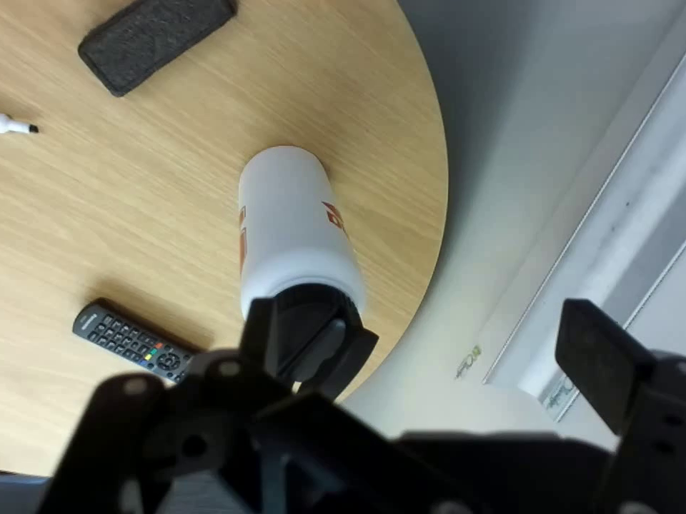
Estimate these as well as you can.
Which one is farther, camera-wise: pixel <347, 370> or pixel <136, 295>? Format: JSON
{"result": "pixel <136, 295>"}
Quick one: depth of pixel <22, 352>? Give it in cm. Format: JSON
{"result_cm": 59.5}
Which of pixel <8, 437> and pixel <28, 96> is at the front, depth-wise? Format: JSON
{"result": "pixel <28, 96>"}
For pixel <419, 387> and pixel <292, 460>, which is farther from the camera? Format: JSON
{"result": "pixel <419, 387>"}
